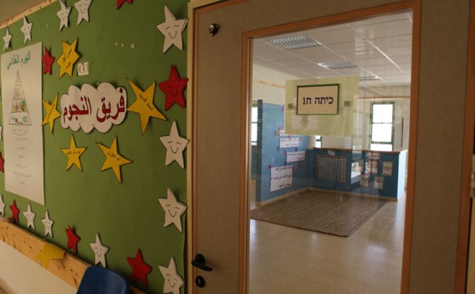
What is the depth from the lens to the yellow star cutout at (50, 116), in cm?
256.6
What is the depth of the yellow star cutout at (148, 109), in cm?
184.6
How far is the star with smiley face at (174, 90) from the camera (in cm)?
169.7
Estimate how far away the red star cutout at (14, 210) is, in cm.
311.4
